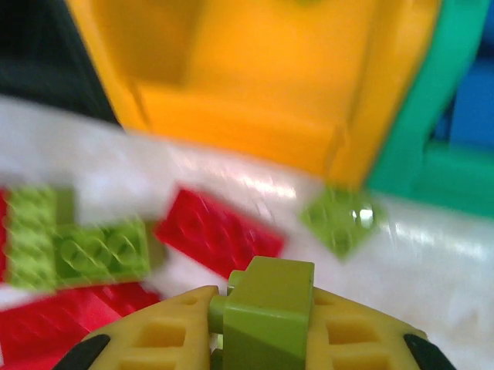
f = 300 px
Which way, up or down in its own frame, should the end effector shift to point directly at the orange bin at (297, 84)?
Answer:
up
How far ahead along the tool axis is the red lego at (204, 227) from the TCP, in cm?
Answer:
6.4
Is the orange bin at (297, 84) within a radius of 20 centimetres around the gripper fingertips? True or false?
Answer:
True.
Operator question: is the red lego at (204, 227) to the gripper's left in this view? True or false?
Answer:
True.
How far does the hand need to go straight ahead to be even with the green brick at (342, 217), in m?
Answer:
0.053
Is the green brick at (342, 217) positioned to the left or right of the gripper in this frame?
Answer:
right
